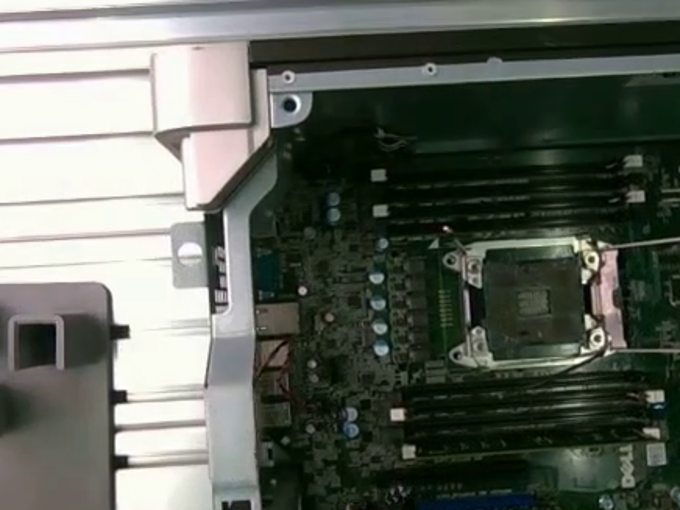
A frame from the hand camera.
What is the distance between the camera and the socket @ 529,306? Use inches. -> Roughly 14 inches.
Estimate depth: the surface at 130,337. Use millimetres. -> About 376 millimetres.
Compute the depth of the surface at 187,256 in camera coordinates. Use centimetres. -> Depth: 23 centimetres.
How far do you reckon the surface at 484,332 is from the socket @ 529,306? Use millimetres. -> 31 millimetres or so.
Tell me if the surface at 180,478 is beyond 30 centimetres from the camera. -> Yep.
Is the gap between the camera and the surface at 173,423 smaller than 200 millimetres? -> Nope.
